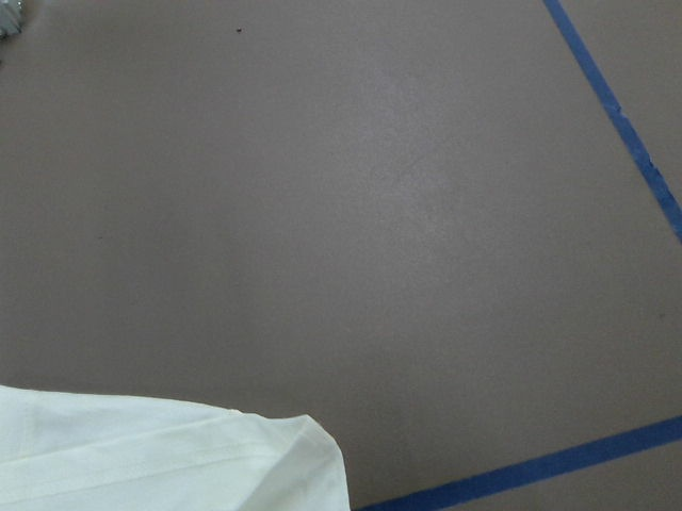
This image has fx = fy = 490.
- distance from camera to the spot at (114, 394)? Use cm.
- 26.4 centimeters
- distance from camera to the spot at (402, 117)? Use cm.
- 31.7 centimeters
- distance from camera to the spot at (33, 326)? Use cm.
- 28.4 centimeters
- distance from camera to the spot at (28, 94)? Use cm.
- 35.1 centimeters
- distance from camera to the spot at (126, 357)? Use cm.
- 27.3 centimeters
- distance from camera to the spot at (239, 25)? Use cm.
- 35.9 centimeters
